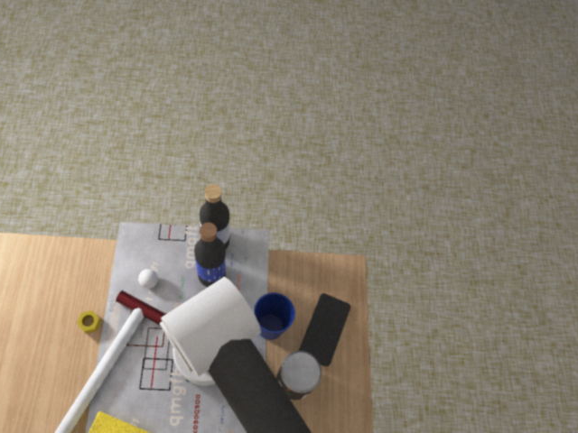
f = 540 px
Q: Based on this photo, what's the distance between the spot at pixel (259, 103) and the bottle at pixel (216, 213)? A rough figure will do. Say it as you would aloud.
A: one hundred fifty-eight centimetres
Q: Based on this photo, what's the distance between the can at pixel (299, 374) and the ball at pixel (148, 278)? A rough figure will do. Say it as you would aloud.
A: thirty-six centimetres
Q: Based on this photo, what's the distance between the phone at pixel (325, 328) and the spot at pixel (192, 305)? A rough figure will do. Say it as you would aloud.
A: forty-five centimetres
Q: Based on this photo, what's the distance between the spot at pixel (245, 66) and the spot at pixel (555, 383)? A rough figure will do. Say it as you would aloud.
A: one hundred eighty-nine centimetres
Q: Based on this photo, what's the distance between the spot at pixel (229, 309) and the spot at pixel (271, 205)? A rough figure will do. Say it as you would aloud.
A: one hundred fifty-seven centimetres
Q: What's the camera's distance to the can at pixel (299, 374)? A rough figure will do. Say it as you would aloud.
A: ninety-six centimetres
